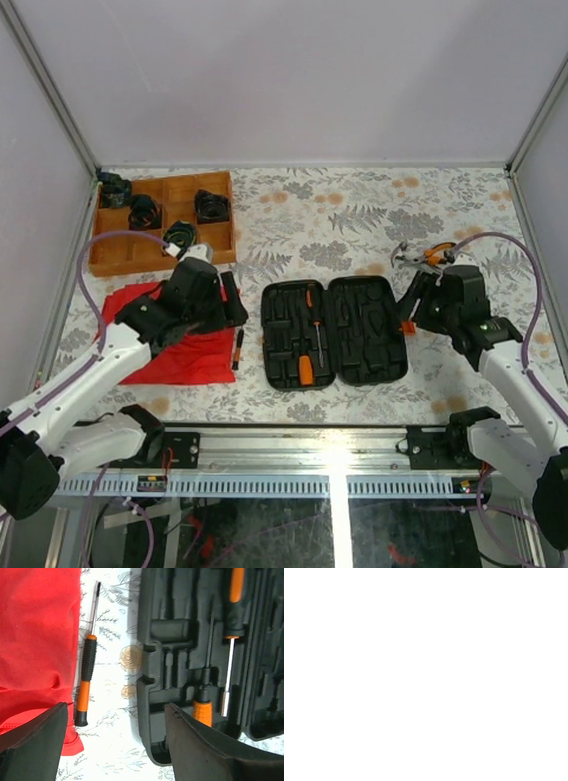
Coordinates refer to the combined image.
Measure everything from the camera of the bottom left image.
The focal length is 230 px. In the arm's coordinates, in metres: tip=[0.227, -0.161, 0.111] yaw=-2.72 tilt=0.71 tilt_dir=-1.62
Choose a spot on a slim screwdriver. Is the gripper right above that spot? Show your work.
Slim screwdriver: pixel (87, 678)
Where the gripper would land: (83, 675)
Offset right in the image ≈ 0.003 m
Offset up in the image ≈ -0.003 m
Image right, in the arm's axes = (cos(yaw), sin(yaw)) = (cos(-2.72), sin(-2.72)) = (-0.912, -0.409)
Image up, in the arm's axes = (-sin(yaw), cos(yaw)) = (0.409, -0.912)
Move = offset right × image right + offset up × image up = 0.003 × (-0.912, -0.409) + (-0.003) × (0.409, -0.912) = (-0.004, 0.002) m
Goal = tip + move = (0.227, -0.161) + (-0.004, 0.002) = (0.223, -0.159) m
Length of the move = √((-0.004)² + 0.002²) = 0.004 m
Lined up (within 0.02 m)? 0.004 < 0.02, so yes
